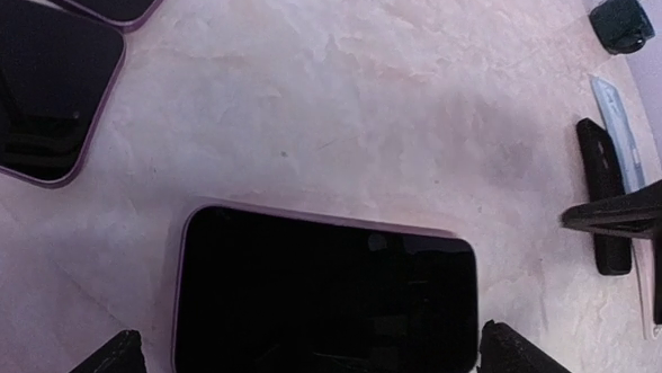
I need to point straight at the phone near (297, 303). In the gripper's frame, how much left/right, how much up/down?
Left by 5 millimeters, then down by 27 millimeters
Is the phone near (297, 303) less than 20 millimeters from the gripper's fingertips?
No
